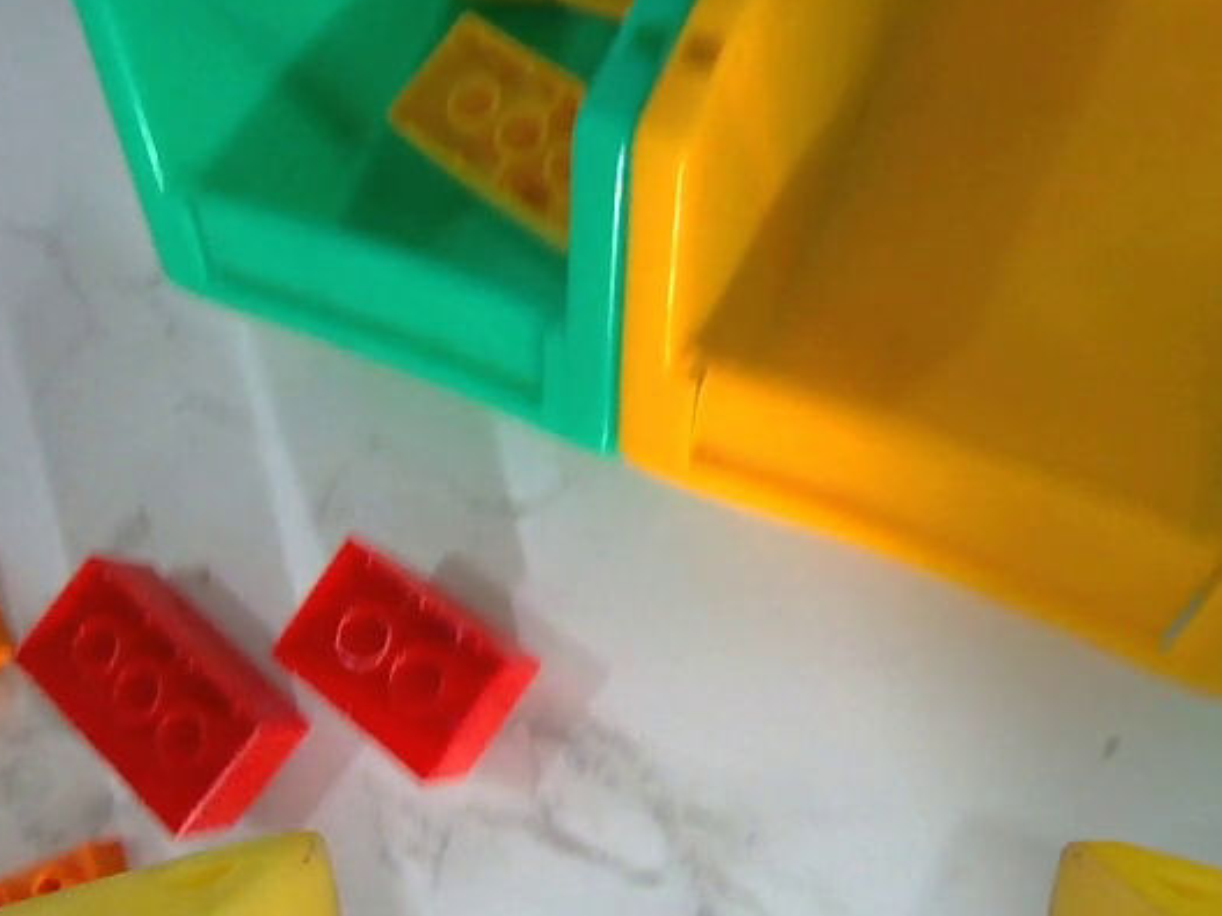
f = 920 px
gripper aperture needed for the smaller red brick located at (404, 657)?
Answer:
Roughly 33 millimetres.
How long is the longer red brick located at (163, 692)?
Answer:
Roughly 67 millimetres.
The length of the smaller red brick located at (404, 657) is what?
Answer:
Roughly 51 millimetres.
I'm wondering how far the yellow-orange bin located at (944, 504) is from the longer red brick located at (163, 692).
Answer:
Roughly 174 millimetres.
